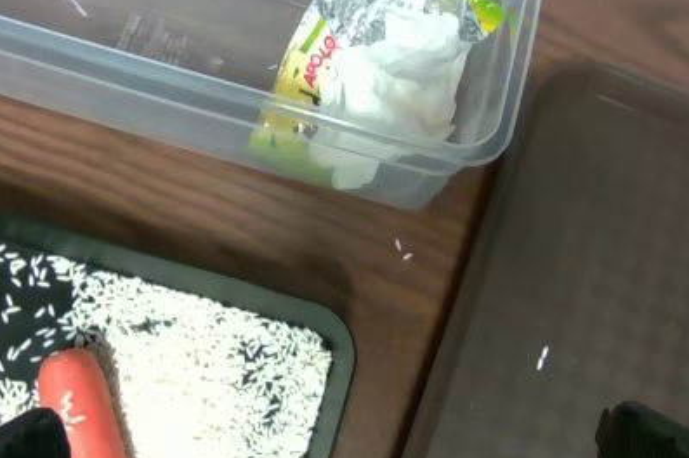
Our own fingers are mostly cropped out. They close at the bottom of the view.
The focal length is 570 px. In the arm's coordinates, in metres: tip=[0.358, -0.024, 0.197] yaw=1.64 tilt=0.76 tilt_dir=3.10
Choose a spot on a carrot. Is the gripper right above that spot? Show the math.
Carrot: at (75, 394)
Going straight down, the gripper lands at: (291, 419)
Gap right in the image ~ -0.100 m
Gap up in the image ~ 0.010 m
Image right, in the arm's axes = (cos(yaw), sin(yaw)) = (cos(1.64), sin(1.64)) = (-0.069, 0.998)
Image up, in the arm's axes = (-sin(yaw), cos(yaw)) = (-0.998, -0.069)
Move = gap right * image right + gap up * image up = -0.100 * (-0.069, 0.998) + 0.010 * (-0.998, -0.069) = (-0.003, -0.100) m
Goal = tip + move = (0.358, -0.024) + (-0.003, -0.100) = (0.355, -0.124) m
Distance to move = sqrt((-0.003)**2 + (-0.100)**2) = 0.100 m
Lined up (within 0.02 m)? 0.100 >= 0.02, so no
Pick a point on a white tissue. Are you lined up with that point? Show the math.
White tissue: at (391, 78)
Going straight down, the gripper lands at: (291, 419)
Gap right in the image ~ 0.041 m
Gap up in the image ~ 0.160 m
Image right, in the arm's axes = (cos(yaw), sin(yaw)) = (cos(1.64), sin(1.64)) = (-0.069, 0.998)
Image up, in the arm's axes = (-sin(yaw), cos(yaw)) = (-0.998, -0.069)
Move = gap right * image right + gap up * image up = 0.041 * (-0.069, 0.998) + 0.160 * (-0.998, -0.069) = (-0.163, 0.030) m
Goal = tip + move = (0.358, -0.024) + (-0.163, 0.030) = (0.195, 0.006) m
Distance to move = sqrt((-0.163)**2 + 0.030**2) = 0.166 m
Lined up (within 0.02 m)? 0.166 >= 0.02, so no
